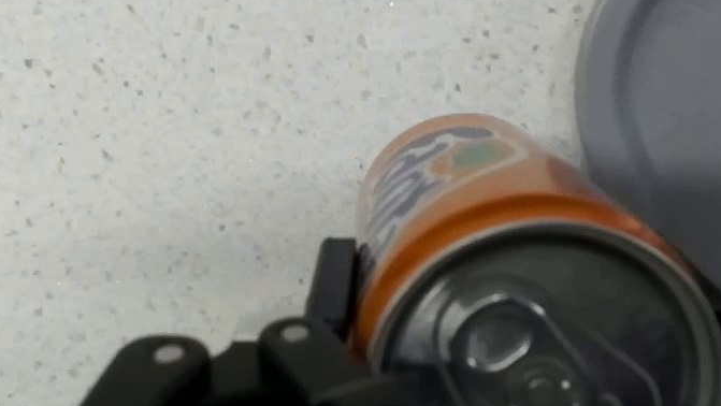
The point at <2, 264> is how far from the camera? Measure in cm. I'd estimate 26.9 cm.
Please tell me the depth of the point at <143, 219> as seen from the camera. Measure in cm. About 26.4 cm.
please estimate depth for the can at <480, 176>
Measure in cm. The camera is 14.1 cm from the can at <480, 176>.
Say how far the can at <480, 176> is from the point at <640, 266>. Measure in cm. Roughly 3.2 cm.
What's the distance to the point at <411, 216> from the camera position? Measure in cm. That's 14.0 cm.
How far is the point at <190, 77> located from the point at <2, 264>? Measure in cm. About 9.4 cm, straight-line.
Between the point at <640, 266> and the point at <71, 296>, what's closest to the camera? That's the point at <640, 266>.
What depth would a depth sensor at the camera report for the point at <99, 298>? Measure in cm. 27.2 cm.
